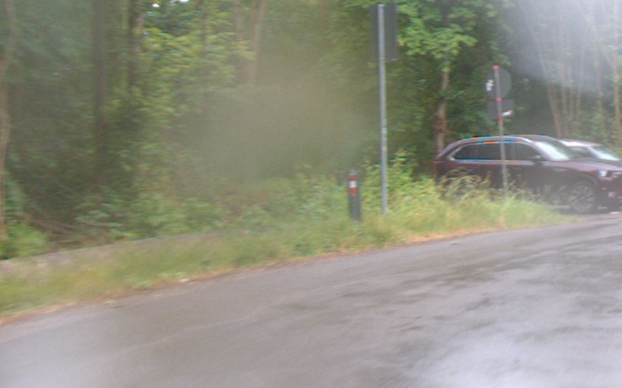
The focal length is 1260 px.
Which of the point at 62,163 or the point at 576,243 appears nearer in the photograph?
the point at 576,243

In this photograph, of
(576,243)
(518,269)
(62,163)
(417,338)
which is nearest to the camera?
(417,338)

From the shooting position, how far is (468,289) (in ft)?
39.5

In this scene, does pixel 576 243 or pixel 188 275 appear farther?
pixel 576 243

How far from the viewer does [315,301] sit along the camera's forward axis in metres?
11.5

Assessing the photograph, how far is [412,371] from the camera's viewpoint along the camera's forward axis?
840 cm

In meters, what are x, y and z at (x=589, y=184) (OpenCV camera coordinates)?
(6.18, -0.19, 27.76)

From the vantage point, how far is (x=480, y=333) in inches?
376

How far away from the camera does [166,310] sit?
11.2 meters

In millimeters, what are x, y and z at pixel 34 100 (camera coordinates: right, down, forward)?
(-6248, -2064, 30090)

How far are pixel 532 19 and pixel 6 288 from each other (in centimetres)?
4069

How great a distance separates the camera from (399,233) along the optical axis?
59.7ft

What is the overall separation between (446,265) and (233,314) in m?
4.12

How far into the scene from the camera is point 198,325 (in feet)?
33.5

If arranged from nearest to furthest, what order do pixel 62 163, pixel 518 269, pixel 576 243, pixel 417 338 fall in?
pixel 417 338 → pixel 518 269 → pixel 576 243 → pixel 62 163

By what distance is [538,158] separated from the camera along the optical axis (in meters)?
28.4

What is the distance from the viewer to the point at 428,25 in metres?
42.1

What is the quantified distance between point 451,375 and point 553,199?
621 inches

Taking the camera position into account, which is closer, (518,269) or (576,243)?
(518,269)

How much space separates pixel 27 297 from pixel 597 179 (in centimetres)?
1837

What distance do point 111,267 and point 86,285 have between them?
92 centimetres

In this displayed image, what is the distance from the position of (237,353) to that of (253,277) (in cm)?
482

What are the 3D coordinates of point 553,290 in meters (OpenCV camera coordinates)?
(2.25, 0.86, 11.67)
